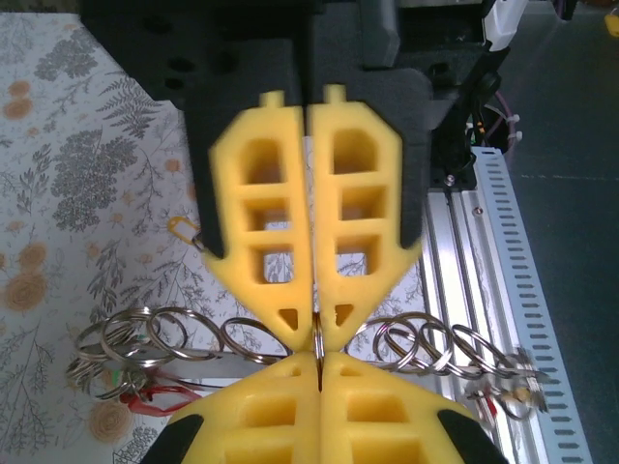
Q1. Report the depth value at point x=330, y=225. A rough figure will do.
A1. Roughly 9 centimeters.

Q2. the camera and point x=163, y=202 more than 19 centimeters apart?
A2. Yes.

Q3. Now find how far point x=75, y=181 is from point x=478, y=79. A rough figure will do.
A3. Roughly 48 centimeters.

Q4. In this picture, how far from the camera is point x=571, y=101? A rough figure will do.
A4. Roughly 54 centimeters.

Q5. Give me the depth of point x=125, y=246. A rough figure will do.
A5. Roughly 43 centimeters.

